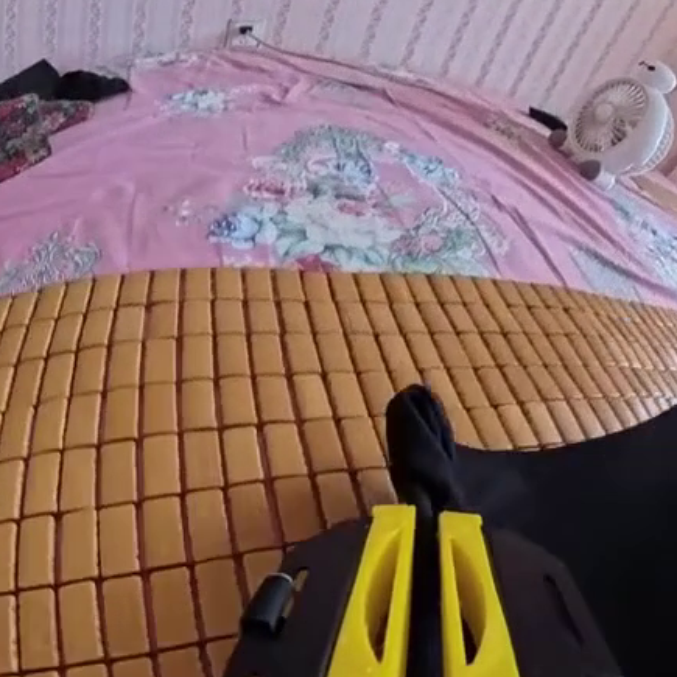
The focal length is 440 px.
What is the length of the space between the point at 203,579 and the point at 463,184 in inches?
20.14

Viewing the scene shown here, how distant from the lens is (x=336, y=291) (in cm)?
32.7

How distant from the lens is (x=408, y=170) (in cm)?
53.1

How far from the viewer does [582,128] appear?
76.1cm

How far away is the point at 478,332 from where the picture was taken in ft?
1.049

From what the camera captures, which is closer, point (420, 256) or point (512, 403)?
point (512, 403)

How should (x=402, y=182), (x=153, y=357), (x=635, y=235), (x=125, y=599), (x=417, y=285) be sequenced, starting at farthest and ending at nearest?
(x=635, y=235)
(x=402, y=182)
(x=417, y=285)
(x=153, y=357)
(x=125, y=599)

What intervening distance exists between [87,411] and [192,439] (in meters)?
0.063

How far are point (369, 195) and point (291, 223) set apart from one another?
107 mm

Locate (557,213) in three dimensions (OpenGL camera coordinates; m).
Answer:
(0.274, 0.183, -0.544)

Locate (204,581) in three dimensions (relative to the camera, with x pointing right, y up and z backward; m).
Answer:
(-0.061, -0.096, -0.163)

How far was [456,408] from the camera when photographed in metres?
0.262

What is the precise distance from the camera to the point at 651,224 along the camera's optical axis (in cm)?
67.7

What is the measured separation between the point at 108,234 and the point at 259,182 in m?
0.154

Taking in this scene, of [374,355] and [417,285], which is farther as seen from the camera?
[417,285]

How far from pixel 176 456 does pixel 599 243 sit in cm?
54.7

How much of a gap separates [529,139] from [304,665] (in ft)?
3.097

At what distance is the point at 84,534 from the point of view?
0.560 feet

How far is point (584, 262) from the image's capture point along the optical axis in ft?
1.507

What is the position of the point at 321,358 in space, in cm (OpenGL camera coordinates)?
(-1.0, -1.2, -27.4)

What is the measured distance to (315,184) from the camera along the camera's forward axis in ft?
1.502

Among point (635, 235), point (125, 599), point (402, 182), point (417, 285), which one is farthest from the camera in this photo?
point (635, 235)
